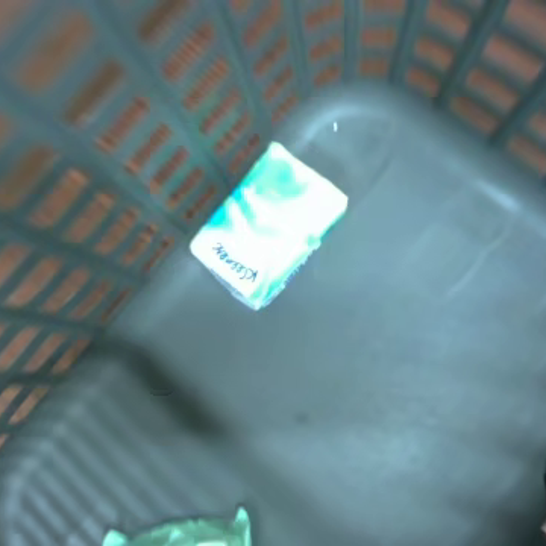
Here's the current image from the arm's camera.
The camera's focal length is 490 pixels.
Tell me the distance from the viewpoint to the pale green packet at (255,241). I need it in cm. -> Approximately 25.7 centimetres.
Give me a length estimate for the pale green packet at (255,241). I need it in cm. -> Approximately 7.5 centimetres.
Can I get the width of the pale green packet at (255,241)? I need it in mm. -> Approximately 52 millimetres.
